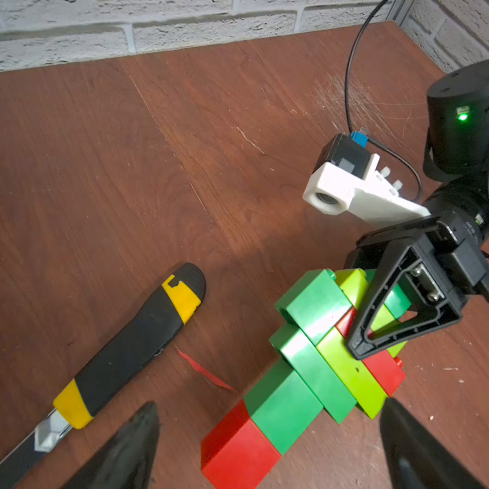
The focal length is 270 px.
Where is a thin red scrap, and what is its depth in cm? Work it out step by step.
Position in the image: (204, 371)
Edge pixels: (179, 354), (228, 389)
Apparent size = √((228 − 179)² + (389 − 354)²) = 60 px
True size ≈ 5.2 cm
Distance from the camera = focal length × true size / apparent size = 270 × 5.2 / 60 = 23.4 cm
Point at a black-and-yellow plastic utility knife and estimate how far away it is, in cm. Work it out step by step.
Position in the image: (124, 351)
Edge pixels: (79, 371), (110, 400)
Apparent size = √((110 − 79)² + (400 − 371)²) = 42 px
True size ≈ 3.1 cm
Distance from the camera = focal length × true size / apparent size = 270 × 3.1 / 42 = 19.9 cm
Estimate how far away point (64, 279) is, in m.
0.24
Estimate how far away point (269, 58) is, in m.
0.45
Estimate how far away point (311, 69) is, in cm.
45.9
